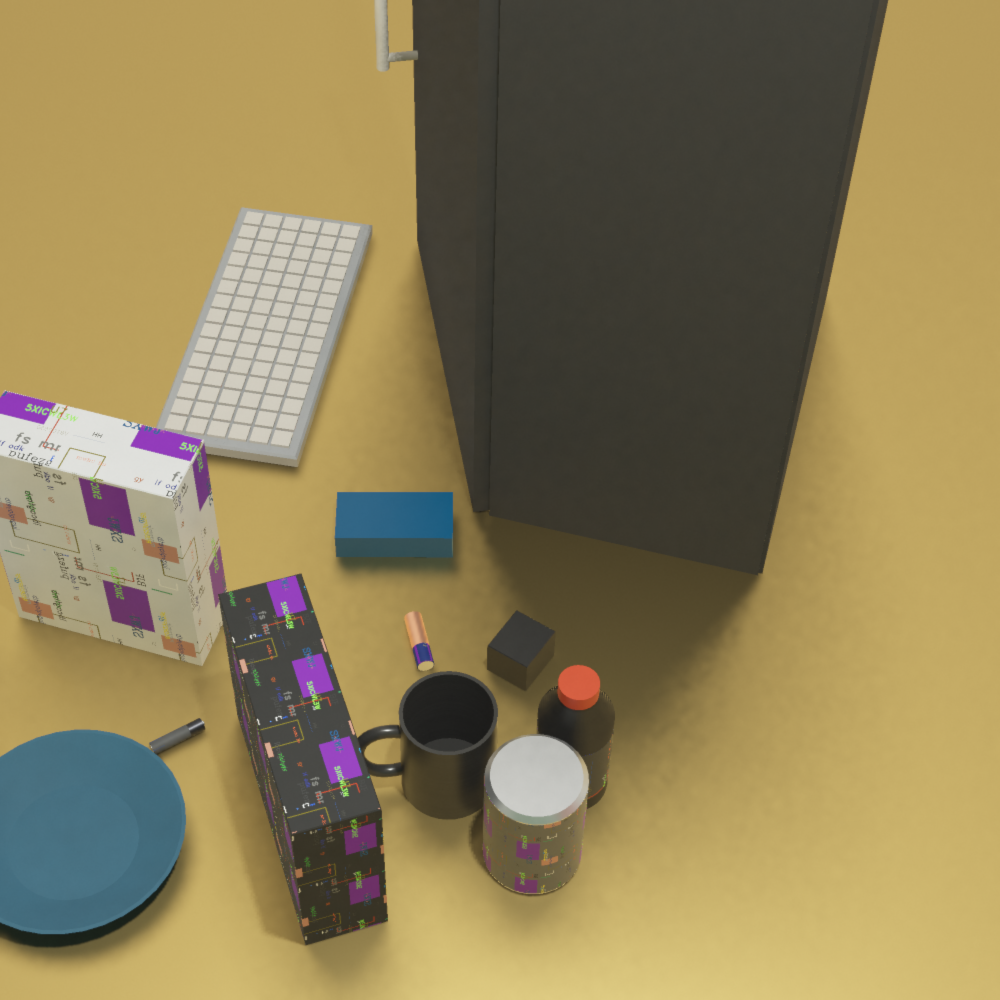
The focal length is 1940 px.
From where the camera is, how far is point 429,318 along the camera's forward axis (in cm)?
180.3

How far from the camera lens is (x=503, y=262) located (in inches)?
56.04

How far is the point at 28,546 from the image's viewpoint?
149.4 cm

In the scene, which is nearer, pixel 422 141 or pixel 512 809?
pixel 512 809

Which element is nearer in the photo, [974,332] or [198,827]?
[198,827]

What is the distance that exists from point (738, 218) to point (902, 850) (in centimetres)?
49.5

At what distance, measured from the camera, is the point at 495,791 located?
1.359 metres

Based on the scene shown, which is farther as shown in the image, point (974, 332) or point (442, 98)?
point (974, 332)

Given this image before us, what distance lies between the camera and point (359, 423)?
172.0 centimetres

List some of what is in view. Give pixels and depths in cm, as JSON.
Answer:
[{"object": "box", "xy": [109, 528], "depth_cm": 144.2}]

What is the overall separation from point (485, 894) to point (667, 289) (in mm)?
463

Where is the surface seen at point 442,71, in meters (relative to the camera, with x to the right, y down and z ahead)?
(-0.044, -0.330, 1.492)

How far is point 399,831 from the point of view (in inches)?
57.58

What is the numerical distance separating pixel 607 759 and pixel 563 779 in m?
0.085

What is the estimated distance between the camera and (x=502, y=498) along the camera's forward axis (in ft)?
5.361

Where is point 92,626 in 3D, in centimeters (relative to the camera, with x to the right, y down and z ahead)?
(-32.7, 10.2, 155.7)

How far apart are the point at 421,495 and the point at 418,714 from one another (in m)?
0.237

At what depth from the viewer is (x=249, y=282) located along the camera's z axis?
1808 mm
